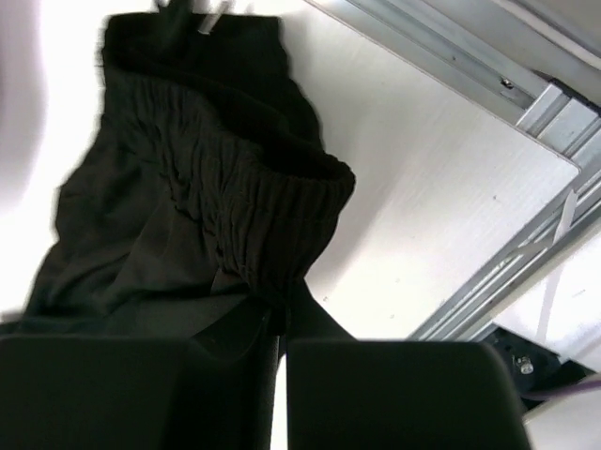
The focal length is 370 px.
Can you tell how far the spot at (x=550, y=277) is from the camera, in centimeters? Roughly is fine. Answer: 27 centimeters
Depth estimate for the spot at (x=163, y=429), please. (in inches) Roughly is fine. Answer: 1 inch
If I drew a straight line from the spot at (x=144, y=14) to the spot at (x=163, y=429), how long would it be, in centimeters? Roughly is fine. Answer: 22 centimeters
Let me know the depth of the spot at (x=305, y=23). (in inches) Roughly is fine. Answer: 8 inches
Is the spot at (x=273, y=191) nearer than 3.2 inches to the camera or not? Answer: No
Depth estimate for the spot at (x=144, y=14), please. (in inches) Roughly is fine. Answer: 8 inches
